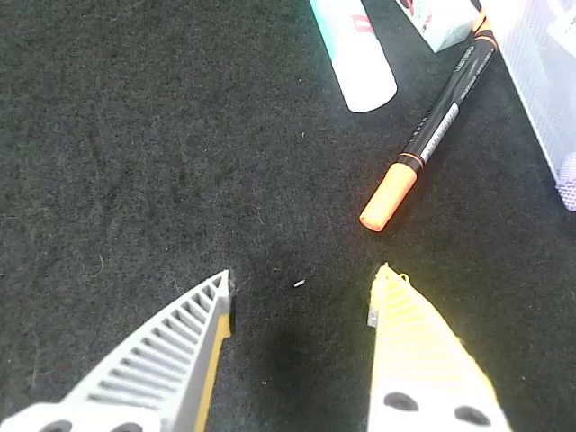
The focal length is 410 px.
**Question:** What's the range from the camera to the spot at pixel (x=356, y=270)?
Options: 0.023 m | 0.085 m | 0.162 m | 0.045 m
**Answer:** 0.162 m

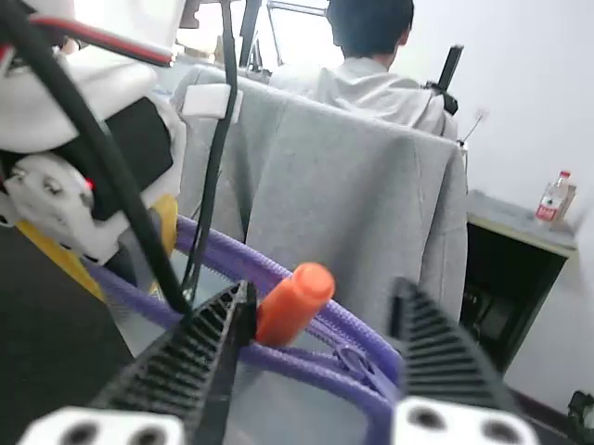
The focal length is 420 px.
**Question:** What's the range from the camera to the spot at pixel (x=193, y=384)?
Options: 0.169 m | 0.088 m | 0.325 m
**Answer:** 0.088 m

